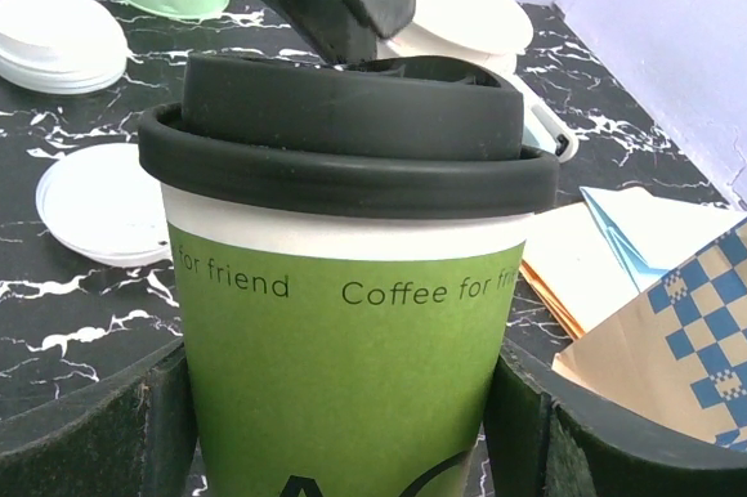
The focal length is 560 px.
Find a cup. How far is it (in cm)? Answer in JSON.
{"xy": [356, 184], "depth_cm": 8.4}
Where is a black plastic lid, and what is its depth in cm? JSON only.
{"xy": [428, 107], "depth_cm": 8.9}
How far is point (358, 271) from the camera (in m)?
0.091
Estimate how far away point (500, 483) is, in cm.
12.3
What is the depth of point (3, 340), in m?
0.272
